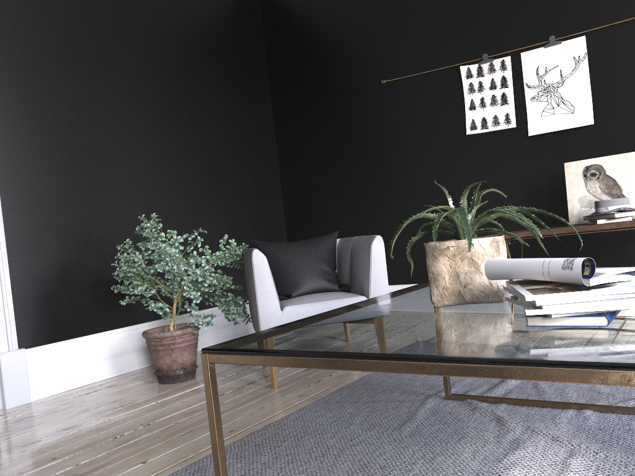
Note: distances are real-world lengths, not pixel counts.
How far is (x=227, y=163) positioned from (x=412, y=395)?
314cm

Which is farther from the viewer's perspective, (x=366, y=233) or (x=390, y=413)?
(x=366, y=233)

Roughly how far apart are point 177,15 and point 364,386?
361cm

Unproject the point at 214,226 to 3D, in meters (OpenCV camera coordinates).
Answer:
(-0.92, -0.20, 4.89)

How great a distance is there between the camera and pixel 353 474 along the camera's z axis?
1.85 meters

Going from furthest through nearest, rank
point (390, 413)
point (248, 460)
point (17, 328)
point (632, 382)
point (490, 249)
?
point (17, 328), point (390, 413), point (248, 460), point (490, 249), point (632, 382)

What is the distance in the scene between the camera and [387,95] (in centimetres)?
492

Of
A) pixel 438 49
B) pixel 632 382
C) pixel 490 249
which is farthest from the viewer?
pixel 438 49

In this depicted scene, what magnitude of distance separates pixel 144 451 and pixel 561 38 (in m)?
3.90

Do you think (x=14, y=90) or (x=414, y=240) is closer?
(x=414, y=240)

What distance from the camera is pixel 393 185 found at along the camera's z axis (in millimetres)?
4951

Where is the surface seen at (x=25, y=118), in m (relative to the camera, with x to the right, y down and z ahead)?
(-1.92, -0.86, 3.61)

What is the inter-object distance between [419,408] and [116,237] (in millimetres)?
2667

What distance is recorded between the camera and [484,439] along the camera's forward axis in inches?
79.7

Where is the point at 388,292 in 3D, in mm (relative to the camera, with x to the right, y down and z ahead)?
(423, 258, 3279)

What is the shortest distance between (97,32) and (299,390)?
304 cm

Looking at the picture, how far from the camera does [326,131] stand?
5.32m

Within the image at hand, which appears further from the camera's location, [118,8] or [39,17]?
[118,8]

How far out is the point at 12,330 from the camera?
340 cm

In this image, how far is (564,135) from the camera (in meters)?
4.10

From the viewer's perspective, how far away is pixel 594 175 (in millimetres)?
3741

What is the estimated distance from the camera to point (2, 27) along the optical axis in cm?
354

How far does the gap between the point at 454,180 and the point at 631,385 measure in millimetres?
3932
